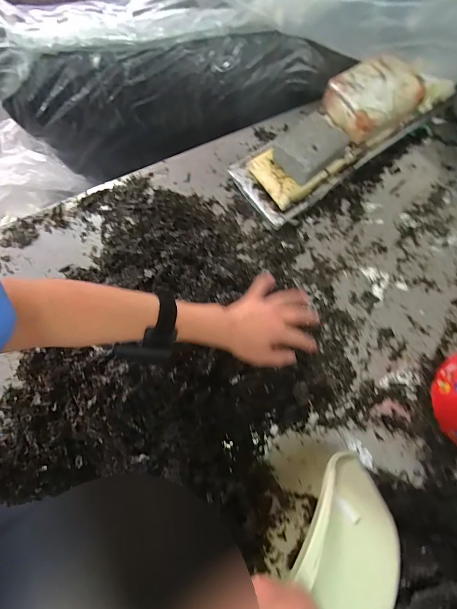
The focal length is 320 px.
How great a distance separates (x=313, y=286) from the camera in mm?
566

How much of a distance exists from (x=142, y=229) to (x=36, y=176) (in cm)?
71.5

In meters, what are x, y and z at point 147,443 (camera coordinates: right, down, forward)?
(-0.112, 0.192, 0.448)

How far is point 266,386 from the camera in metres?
0.487

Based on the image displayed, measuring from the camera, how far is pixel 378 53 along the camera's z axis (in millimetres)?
577

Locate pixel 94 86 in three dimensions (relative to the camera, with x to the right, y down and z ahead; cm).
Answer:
(-26.2, -42.5, 63.4)

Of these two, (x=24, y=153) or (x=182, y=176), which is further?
(x=24, y=153)

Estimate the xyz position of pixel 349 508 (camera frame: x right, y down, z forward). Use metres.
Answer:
(0.113, 0.190, 0.303)

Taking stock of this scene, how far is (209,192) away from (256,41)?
11.45 inches

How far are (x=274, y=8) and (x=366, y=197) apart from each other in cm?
36.1

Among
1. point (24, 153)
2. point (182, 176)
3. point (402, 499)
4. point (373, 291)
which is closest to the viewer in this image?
point (402, 499)

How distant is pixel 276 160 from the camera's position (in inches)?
23.23

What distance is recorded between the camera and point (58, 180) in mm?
1078

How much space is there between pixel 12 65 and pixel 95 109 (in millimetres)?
146

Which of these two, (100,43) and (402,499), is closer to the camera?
(402,499)

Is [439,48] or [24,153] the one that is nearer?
[439,48]

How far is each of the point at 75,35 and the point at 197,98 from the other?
0.780ft

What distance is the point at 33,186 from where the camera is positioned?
1.059 meters

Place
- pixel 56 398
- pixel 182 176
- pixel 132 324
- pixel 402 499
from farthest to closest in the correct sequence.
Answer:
pixel 182 176
pixel 56 398
pixel 402 499
pixel 132 324

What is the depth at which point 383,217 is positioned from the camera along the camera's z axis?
60.8 cm

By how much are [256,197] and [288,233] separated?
8.8 centimetres

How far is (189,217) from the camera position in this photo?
59.8 cm

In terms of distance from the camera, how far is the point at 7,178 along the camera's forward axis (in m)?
1.041
